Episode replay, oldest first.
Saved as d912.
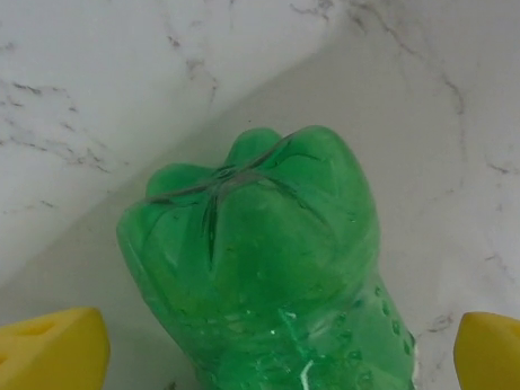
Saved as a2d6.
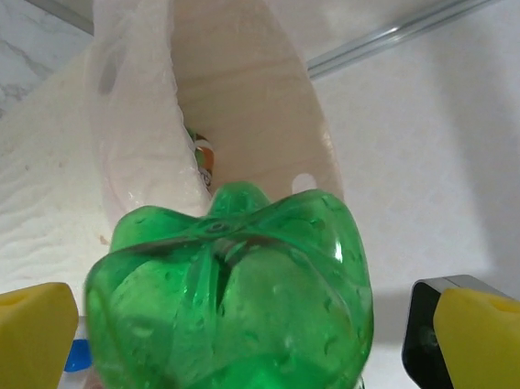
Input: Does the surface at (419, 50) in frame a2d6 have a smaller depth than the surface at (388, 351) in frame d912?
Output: No.
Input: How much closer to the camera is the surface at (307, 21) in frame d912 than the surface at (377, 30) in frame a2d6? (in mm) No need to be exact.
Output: 593 millimetres.
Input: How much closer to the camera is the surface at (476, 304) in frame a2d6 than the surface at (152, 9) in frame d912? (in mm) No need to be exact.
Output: 43 millimetres.
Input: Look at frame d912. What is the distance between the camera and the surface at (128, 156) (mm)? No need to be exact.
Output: 129 millimetres.
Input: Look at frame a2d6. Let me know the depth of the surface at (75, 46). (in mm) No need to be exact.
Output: 494 millimetres.
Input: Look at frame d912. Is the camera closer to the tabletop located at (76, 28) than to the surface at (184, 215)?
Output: No.
